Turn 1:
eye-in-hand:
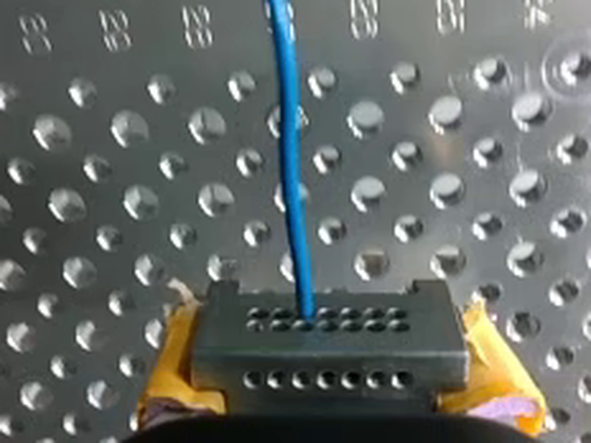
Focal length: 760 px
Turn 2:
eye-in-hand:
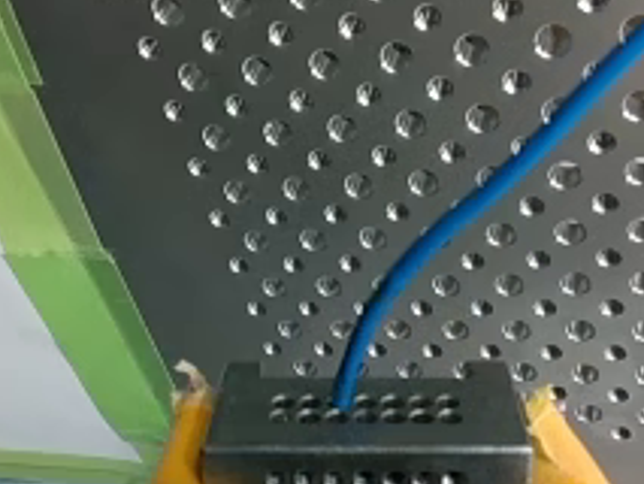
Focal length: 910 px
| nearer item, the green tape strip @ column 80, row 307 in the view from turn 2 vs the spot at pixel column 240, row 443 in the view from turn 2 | The spot at pixel column 240, row 443 in the view from turn 2 |
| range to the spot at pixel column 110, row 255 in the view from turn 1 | 8.2 inches |
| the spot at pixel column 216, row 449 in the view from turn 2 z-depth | 3.9 inches |
